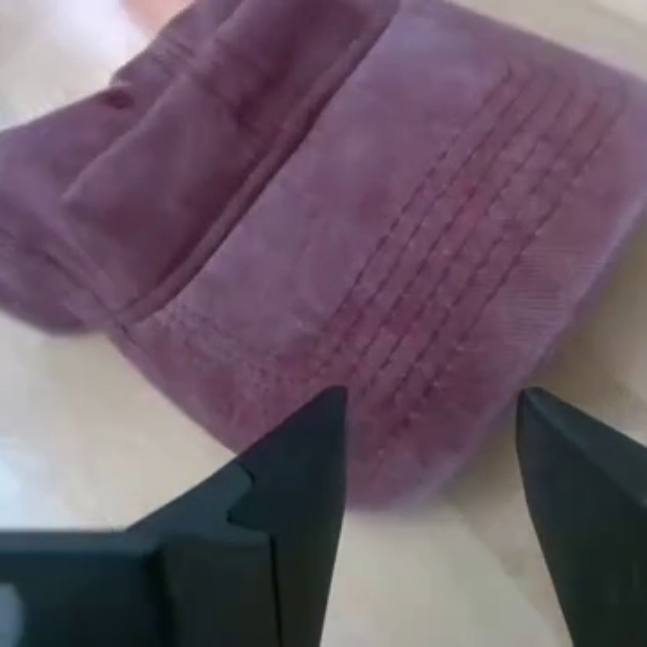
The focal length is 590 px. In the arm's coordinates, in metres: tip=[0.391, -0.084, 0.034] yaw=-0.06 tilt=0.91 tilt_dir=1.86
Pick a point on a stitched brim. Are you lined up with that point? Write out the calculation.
Stitched brim: at (439, 306)
Spot straight below the gripper: (456, 440)
Offset right in the image ≈ 0.001 m
Offset up in the image ≈ 0.026 m
Image right, in the arm's axes = (cos(yaw), sin(yaw)) = (cos(-0.06), sin(-0.06)) = (0.998, -0.060)
Image up, in the arm's axes = (-sin(yaw), cos(yaw)) = (0.060, 0.998)
Move = offset right × image right + offset up × image up = 0.001 × (0.998, -0.060) + 0.026 × (0.060, 0.998) = (0.003, 0.026) m
Goal = tip + move = (0.391, -0.084) + (0.003, 0.026) = (0.394, -0.058) m
Length of the move = √(0.003² + 0.026²) = 0.026 m
Lined up (within 0.02 m)? 0.026 ≥ 0.02, so no
